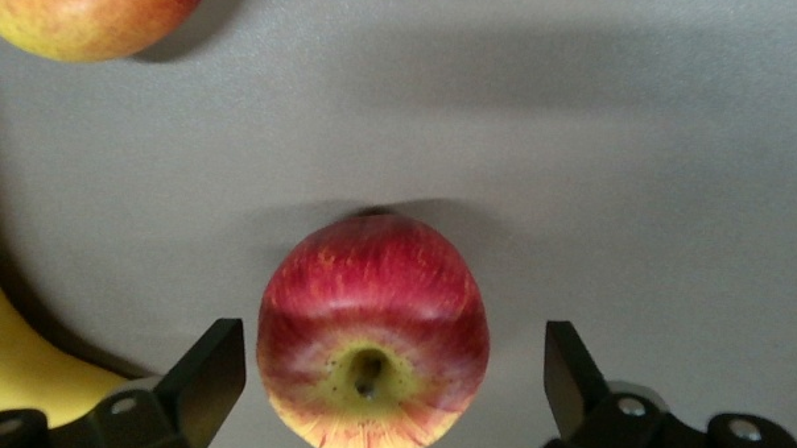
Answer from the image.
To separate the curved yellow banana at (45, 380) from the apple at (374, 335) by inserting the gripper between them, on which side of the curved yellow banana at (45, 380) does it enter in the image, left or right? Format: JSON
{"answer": "right"}
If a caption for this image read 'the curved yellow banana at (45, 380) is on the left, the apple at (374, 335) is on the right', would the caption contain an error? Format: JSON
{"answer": "no"}
